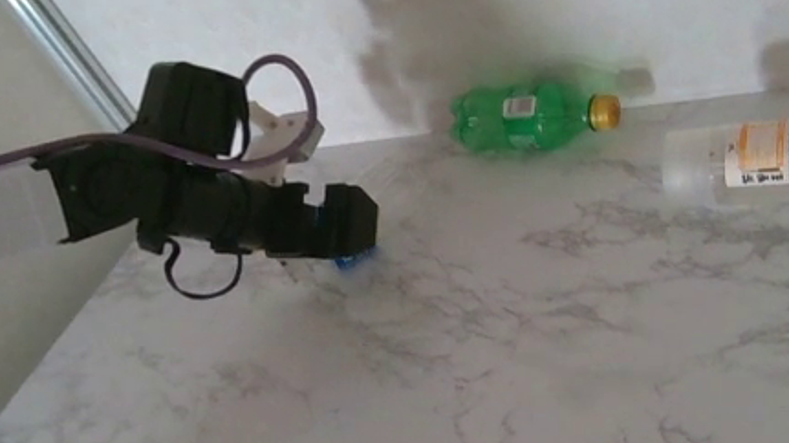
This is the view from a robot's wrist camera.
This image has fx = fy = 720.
**Question:** Is the breadth of the green bottle near (529,114) smaller than 3 centimetres?
**Answer:** No.

**Question:** Estimate the physical length of the green bottle near (529,114) from the picture.
**Answer:** 15 centimetres.

**Question:** depth from camera for the green bottle near (529,114)
**Answer:** 64 centimetres.

